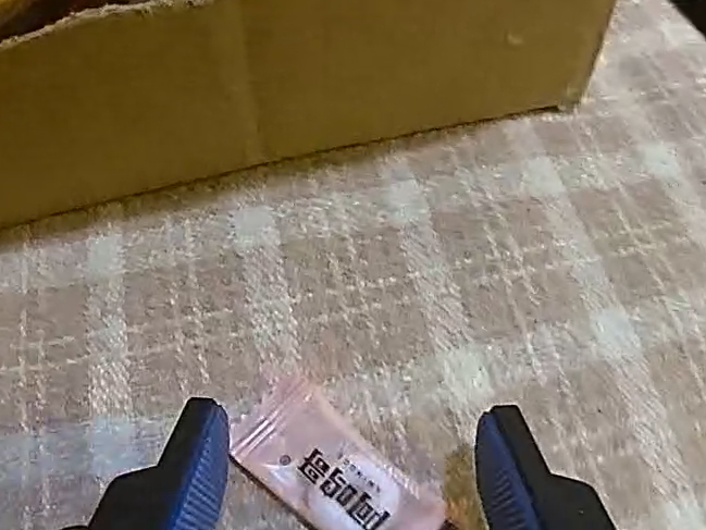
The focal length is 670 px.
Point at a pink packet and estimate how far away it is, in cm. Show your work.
Pixel: (343, 491)
Edge pixels: (305, 523), (374, 447)
Apparent size = √((374 - 305)² + (523 - 447)²) = 103 px
Real size ≈ 2.0 cm
Depth = focal length × real size / apparent size = 670 × 2.0 / 103 = 13.0 cm
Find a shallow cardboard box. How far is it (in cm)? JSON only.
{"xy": [177, 108], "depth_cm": 14.2}
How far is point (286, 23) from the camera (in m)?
0.13
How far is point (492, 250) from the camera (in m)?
0.16
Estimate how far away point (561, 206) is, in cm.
16.7
